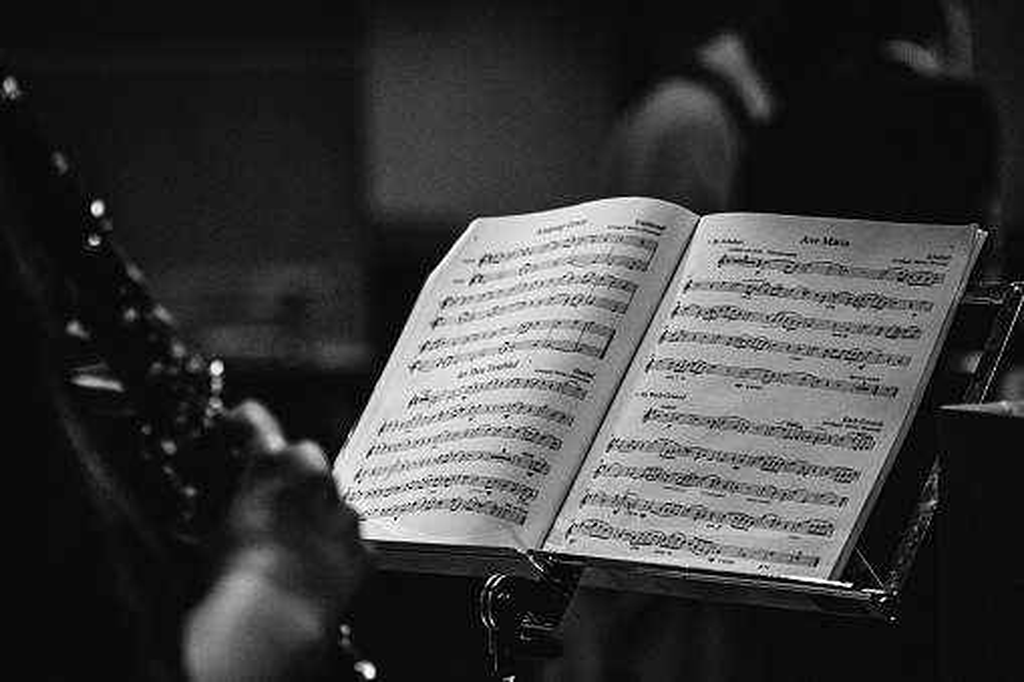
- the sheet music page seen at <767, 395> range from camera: 1.83 meters
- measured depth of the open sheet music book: 1.88 meters
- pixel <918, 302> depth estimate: 1.82 meters
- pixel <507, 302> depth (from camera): 2.00 meters
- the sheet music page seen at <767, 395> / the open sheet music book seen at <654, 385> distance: 0.09 meters
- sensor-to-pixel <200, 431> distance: 1.88 meters
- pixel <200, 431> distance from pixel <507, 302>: 0.27 meters
